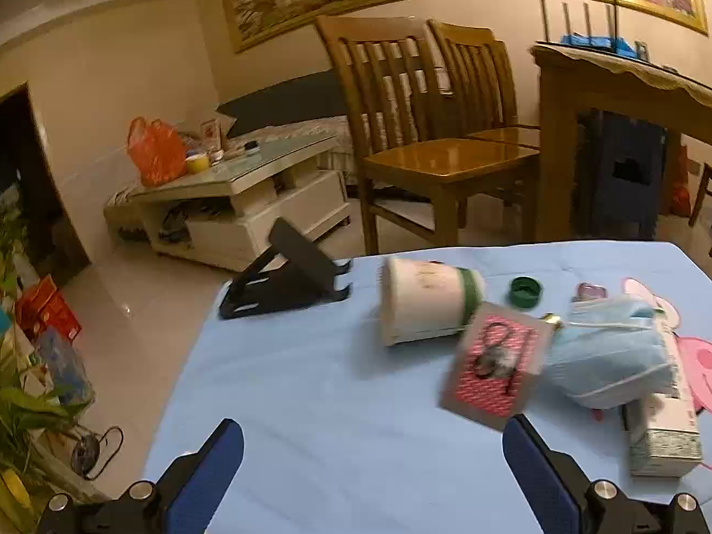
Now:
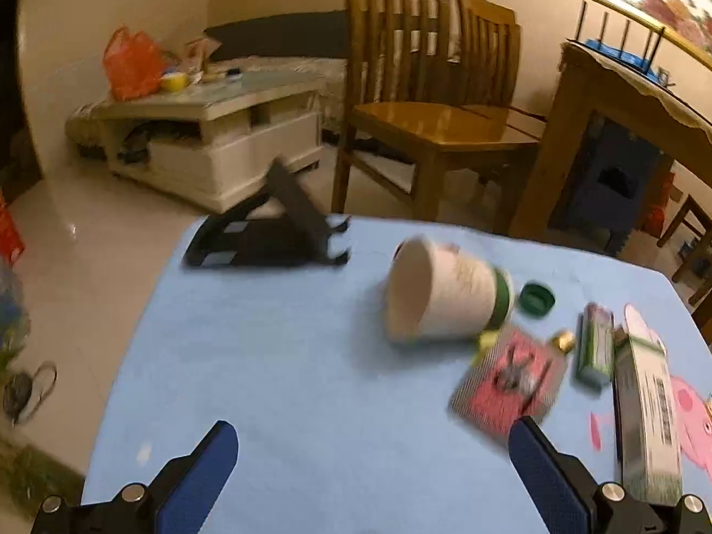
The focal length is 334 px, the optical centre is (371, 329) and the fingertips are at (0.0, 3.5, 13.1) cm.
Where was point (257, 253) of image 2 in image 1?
[276, 298]
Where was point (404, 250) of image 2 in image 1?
[382, 272]
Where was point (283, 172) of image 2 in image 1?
[287, 229]
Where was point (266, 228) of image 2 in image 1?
[282, 278]
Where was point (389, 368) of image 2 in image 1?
[386, 371]
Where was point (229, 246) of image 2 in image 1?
[253, 297]
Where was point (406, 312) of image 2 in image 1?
[388, 321]
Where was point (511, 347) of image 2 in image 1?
[485, 333]
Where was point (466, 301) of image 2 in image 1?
[433, 301]
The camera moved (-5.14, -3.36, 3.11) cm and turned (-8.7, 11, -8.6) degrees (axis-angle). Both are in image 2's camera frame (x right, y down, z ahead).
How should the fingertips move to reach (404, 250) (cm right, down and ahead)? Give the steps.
In image 1: (382, 272)
Lens distortion: small
Without the rotation = (382, 272) rotated by (8.7, -11, 8.6) degrees = (330, 215)
Parallax in x = 330 - 404 = -74 px
Pixels from centre = 330 - 371 = -41 px
Depth = (focal length × move right - pixels from centre × move ahead) / parallax = (334 × (-5.14) - (-41) × 3.11) / (-74) = (-1716.76 - (-127.51)) / (-74) = -1589.25 / (-74) = 21.5 cm
Right of the camera = (x - centre x) × depth / focal length = (404 - 371) × 21.5 / 334 = 2.1 cm
Down from the camera = (y - centre y) × depth / focal length = (250 - 329) × 21.5 / 334 = -5.1 cm
From the fingertips = (right, down, depth) - fingertips = (2.1, -5.1, 21.5) - (0.0, 3.5, 13.1) = (2.1, -8.6, 8.4) cm
Is that point where the fingertips would close? no
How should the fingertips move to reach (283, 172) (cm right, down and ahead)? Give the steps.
In image 1: (287, 229)
Lens distortion: noticeable, but triangulation still works here
Without the rotation = (287, 229) rotated by (8.7, -11, 8.6) degrees = (229, 143)
Parallax in x = 229 - 283 = -54 px
Pixels from centre = 229 - 371 = -142 px
Depth = (focal length × move right - pixels from centre × move ahead) / parallax = (334 × (-5.14) - (-142) × 3.11) / (-54) = (-1716.76 - (-441.62)) / (-54) = -1275.14 / (-54) = 23.6 cm
Right of the camera ≈ -6.9 cm
Down from the camera ≈ -12.4 cm
From the fingertips = (right, down, depth) - fingertips = (-6.9, -12.4, 23.6) - (0.0, 3.5, 13.1) = (-6.9, -15.9, 10.5) cm
Is that point where the fingertips would close? no
